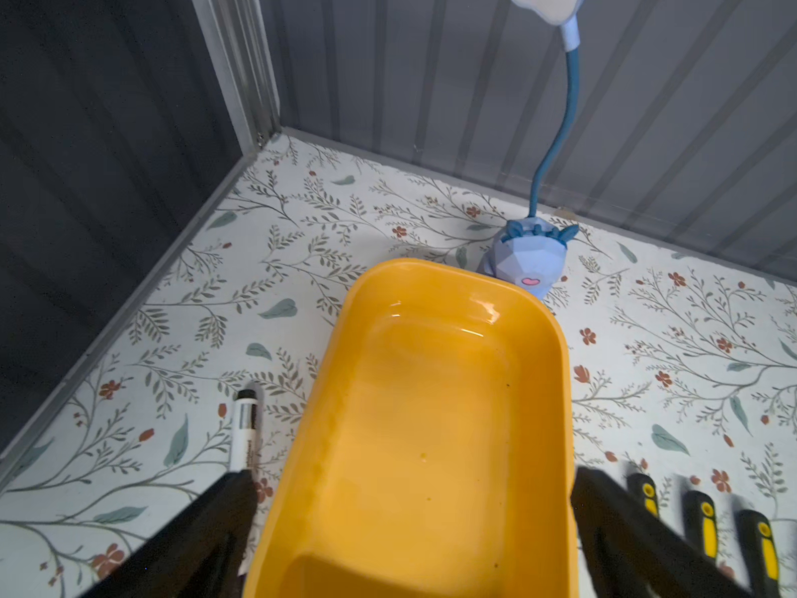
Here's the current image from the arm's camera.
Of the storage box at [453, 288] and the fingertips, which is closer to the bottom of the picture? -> the fingertips
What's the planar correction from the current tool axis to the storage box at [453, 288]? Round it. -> right by 4 centimeters, down by 3 centimeters
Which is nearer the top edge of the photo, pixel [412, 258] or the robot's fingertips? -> pixel [412, 258]
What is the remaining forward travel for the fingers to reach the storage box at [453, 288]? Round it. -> 19 centimeters
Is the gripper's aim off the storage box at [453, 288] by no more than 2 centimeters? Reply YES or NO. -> NO
